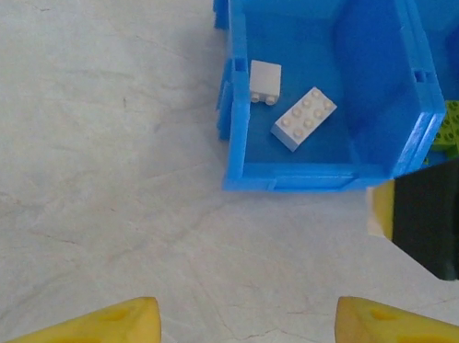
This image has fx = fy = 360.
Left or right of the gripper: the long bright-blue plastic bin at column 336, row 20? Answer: That's right.
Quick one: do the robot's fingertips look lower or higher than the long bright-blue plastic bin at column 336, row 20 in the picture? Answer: The robot's fingertips are lower in the picture.
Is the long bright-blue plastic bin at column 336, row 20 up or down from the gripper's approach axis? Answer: Move up.
